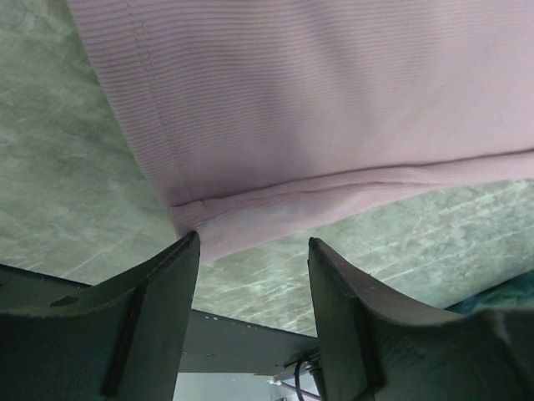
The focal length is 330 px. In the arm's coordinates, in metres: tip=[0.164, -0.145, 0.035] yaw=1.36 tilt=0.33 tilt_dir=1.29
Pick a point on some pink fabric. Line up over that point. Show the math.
Pink fabric: at (275, 119)
Going straight down, the gripper lands at: (244, 217)
Offset right in the image: about 0.018 m
Offset up in the image: about 0.047 m
Image right, in the arm's axes = (cos(yaw), sin(yaw)) = (cos(1.36), sin(1.36)) = (0.209, 0.978)
Image up, in the arm's axes = (-sin(yaw), cos(yaw)) = (-0.978, 0.209)
Move = offset right * image right + offset up * image up = 0.018 * (0.209, 0.978) + 0.047 * (-0.978, 0.209) = (-0.042, 0.027) m
Goal = tip + move = (0.164, -0.145) + (-0.042, 0.027) = (0.122, -0.118) m
Length of the move = sqrt((-0.042)^2 + 0.027^2) = 0.050 m
Lined up to begin with (within 0.02 m)? 0.050 >= 0.02, so no
